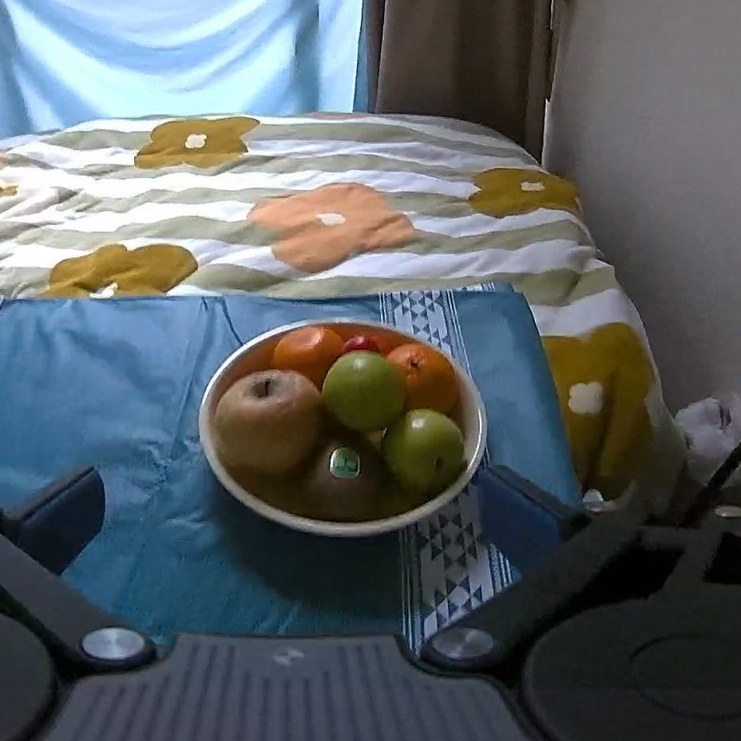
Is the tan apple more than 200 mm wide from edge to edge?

No.

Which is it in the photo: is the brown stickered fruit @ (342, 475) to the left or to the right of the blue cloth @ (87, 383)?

right

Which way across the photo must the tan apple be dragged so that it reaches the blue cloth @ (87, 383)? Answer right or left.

left

